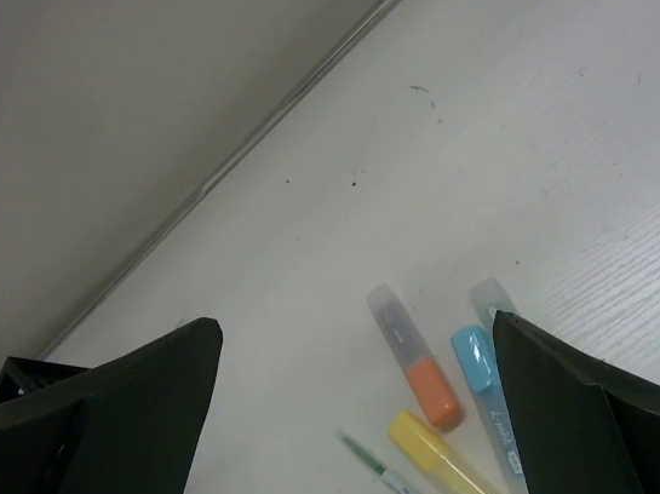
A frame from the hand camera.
Tip to tip, the orange highlighter measures about 12.2 centimetres.
Going straight from the orange highlighter at (428, 382) to the thin green pen at (390, 478) covers 7.6 centimetres.
